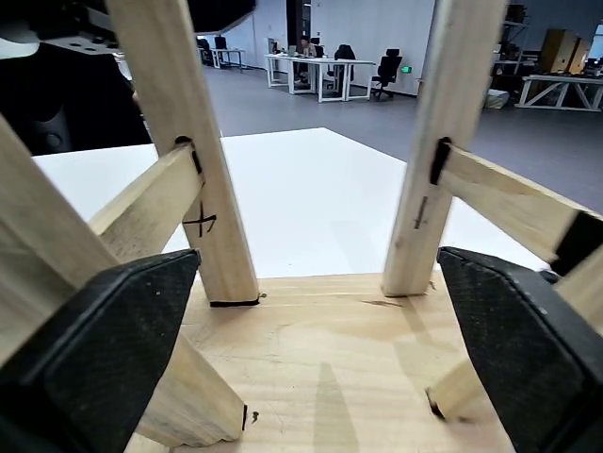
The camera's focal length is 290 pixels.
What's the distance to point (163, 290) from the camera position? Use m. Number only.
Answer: 0.077
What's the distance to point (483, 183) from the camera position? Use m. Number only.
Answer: 0.138
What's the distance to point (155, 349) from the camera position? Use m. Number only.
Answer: 0.072
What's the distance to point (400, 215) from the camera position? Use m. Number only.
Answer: 0.210
